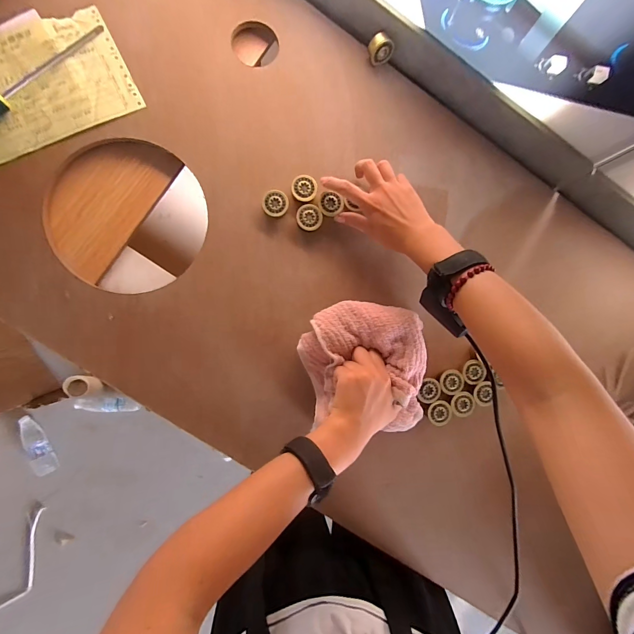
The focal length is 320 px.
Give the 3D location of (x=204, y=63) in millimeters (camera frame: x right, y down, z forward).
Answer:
(-149, -336, 428)

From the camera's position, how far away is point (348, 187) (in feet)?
1.284

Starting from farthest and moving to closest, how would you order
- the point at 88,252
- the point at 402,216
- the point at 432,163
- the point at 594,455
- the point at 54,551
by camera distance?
the point at 54,551 > the point at 432,163 > the point at 88,252 > the point at 402,216 > the point at 594,455

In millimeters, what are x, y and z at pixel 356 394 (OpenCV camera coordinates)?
(44, 88, 365)

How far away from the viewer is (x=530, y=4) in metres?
0.332

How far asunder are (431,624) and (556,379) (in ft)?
1.185

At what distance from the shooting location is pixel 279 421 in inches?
17.59

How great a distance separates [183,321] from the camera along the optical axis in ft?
1.394

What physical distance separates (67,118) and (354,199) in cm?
36.7

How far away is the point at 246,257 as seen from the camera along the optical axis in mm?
429

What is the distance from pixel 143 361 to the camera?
1.371 feet

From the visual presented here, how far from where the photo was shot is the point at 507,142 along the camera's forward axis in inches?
18.52

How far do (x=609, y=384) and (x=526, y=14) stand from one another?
500 mm

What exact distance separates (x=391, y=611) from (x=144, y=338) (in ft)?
1.445

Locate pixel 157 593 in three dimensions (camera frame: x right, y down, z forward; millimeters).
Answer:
(-109, 188, 220)

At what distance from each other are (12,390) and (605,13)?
1.532 meters

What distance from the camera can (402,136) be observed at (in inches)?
18.07

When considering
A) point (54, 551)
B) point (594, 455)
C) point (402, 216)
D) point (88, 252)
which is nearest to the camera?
point (594, 455)

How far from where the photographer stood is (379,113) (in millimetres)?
453

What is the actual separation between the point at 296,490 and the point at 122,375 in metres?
0.269

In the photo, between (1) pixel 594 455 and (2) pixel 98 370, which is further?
(2) pixel 98 370

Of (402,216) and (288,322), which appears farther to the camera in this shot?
(288,322)

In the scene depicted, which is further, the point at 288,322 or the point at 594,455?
the point at 288,322
